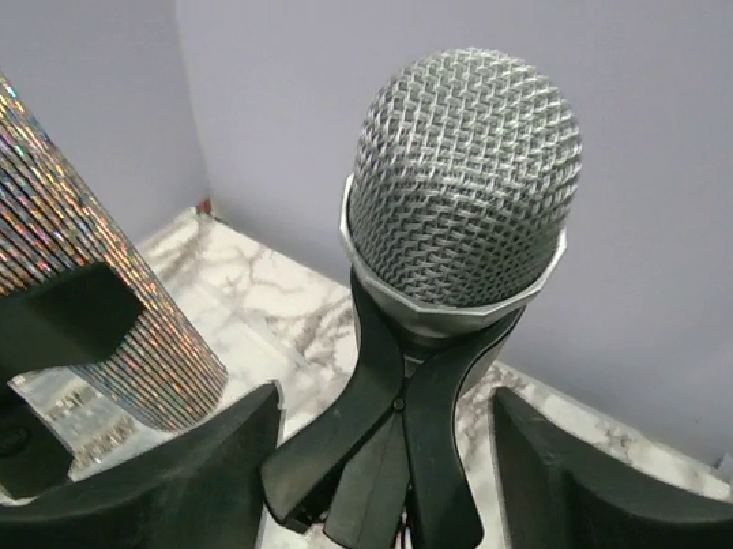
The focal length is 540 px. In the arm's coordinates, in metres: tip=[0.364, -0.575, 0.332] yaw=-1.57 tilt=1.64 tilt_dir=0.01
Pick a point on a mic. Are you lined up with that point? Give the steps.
Mic: pixel (461, 190)
Spot straight below the gripper: (385, 400)
Offset right in the picture ≈ 0.006 m
Offset up in the picture ≈ -0.014 m (measured in the arm's xy plane; from this camera angle, the point appears above the landing spot)
Picture right, in the arm's axes = (cos(yaw), sin(yaw)) = (cos(-1.57), sin(-1.57)) = (0.001, -1.000)
Picture up, in the arm's axes = (-sin(yaw), cos(yaw)) = (1.000, 0.001)
Move = offset right × picture right + offset up × picture up = 0.006 × (0.001, -1.000) + (-0.014) × (1.000, 0.001) = (-0.014, -0.006) m
Target = tip + move = (0.364, -0.575) + (-0.014, -0.006) = (0.350, -0.581) m
Length of the move = √((-0.014)² + (-0.006)²) = 0.015 m
Lined up (within 0.02 m)? 0.015 < 0.02, so yes
